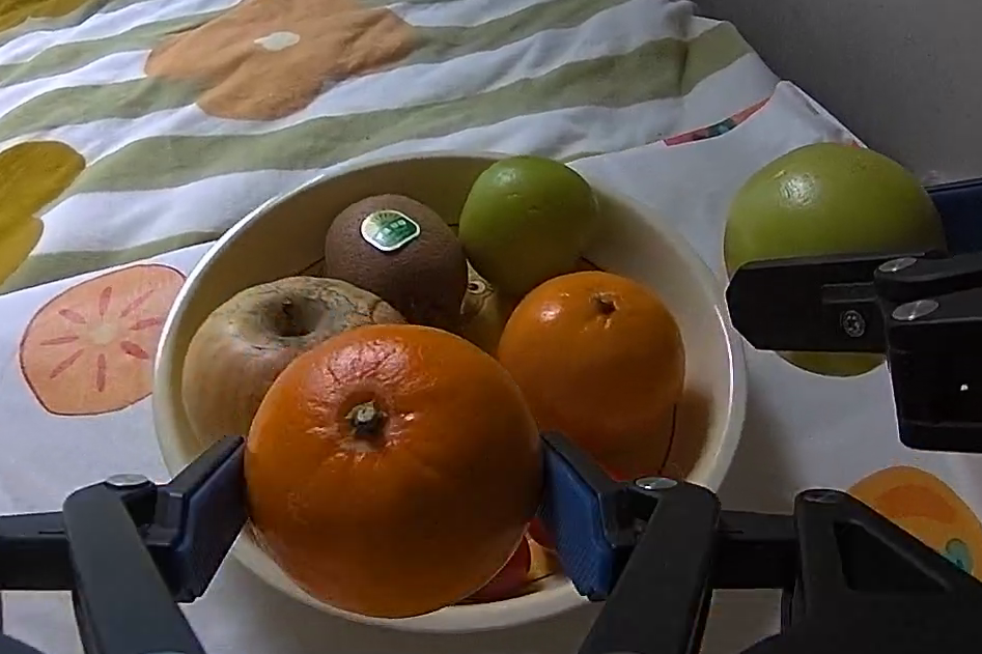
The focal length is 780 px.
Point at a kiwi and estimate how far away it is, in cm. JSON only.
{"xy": [392, 246], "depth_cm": 27.6}
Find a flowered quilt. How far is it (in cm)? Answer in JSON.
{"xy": [92, 101], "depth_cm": 76.9}
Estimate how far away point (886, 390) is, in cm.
26.4
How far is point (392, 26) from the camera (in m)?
0.833
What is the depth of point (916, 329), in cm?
8.3
